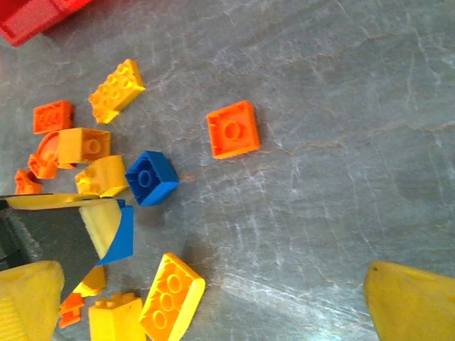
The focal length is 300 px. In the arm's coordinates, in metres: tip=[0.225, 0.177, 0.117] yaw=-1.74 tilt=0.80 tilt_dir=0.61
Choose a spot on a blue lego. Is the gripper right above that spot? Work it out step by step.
Blue lego: pixel (151, 177)
Spot straight below the gripper: (317, 234)
Offset right in the image ≈ -0.117 m
Offset up in the image ≈ 0.036 m
Image right, in the arm's axes = (cos(yaw), sin(yaw)) = (cos(-1.74), sin(-1.74)) = (-0.168, -0.986)
Image up, in the arm's axes = (-sin(yaw), cos(yaw)) = (0.986, -0.168)
Move = offset right * image right + offset up * image up = -0.117 * (-0.168, -0.986) + 0.036 * (0.986, -0.168) = (0.055, 0.109) m
Target = tip + move = (0.225, 0.177) + (0.055, 0.109) = (0.280, 0.286) m
Distance to move = sqrt(0.055^2 + 0.109^2) = 0.122 m
Lined up (within 0.02 m)? 0.122 >= 0.02, so no
